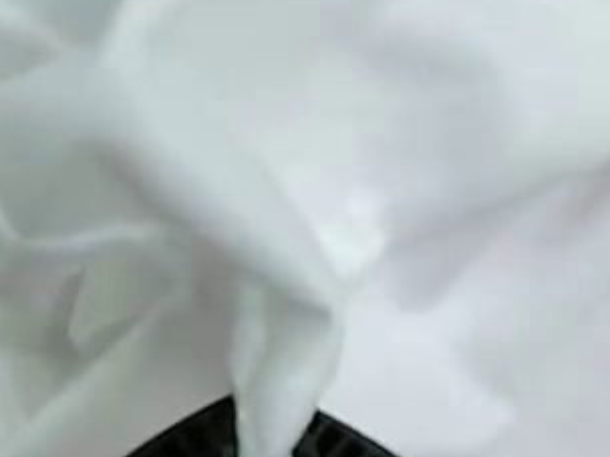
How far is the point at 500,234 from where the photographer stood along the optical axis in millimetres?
149

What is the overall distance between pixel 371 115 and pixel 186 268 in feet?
0.127

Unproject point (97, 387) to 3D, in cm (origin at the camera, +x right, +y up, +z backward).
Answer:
(-3.6, -2.8, -15.6)

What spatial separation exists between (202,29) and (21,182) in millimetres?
40

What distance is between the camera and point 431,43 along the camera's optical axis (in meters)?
0.140

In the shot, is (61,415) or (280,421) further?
(61,415)

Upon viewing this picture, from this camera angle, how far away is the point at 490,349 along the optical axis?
152mm

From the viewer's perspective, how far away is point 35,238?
157 mm

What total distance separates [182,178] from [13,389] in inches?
2.30

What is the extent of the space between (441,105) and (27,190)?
7.0cm

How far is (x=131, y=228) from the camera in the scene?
15.0 cm

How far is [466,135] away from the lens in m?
0.143

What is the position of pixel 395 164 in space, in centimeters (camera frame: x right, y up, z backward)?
(1.4, 1.0, -14.6)

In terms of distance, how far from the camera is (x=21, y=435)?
16.3 centimetres

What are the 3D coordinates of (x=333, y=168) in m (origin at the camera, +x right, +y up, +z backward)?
(0.005, 0.010, -0.147)

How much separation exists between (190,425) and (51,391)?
0.052 m

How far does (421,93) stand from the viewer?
0.469 ft

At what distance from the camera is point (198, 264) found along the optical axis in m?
0.147

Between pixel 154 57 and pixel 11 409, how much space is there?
72 mm
